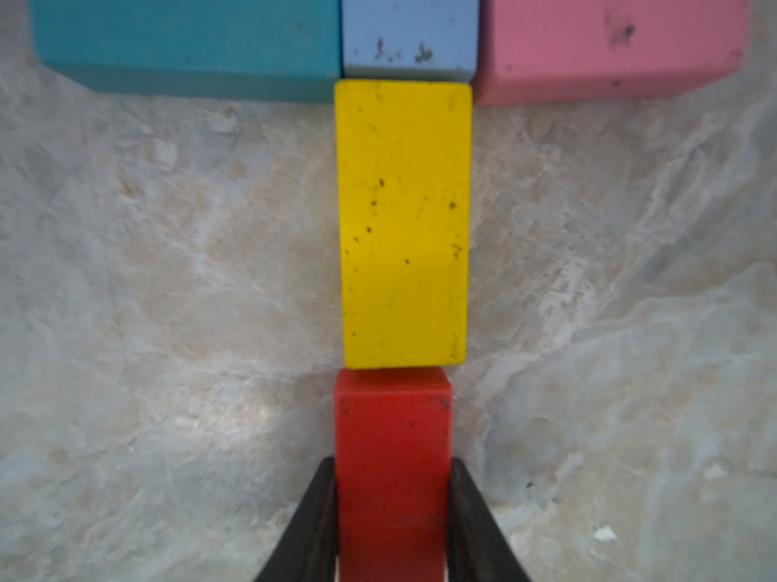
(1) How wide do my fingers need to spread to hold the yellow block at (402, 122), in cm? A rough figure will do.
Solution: 3
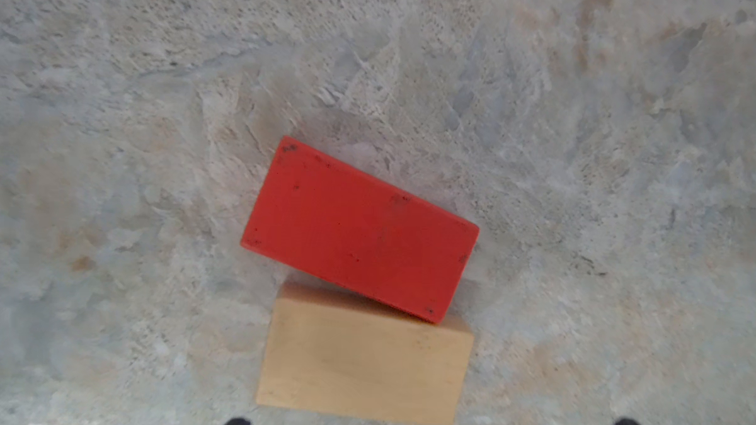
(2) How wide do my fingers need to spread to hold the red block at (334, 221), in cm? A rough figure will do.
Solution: 3
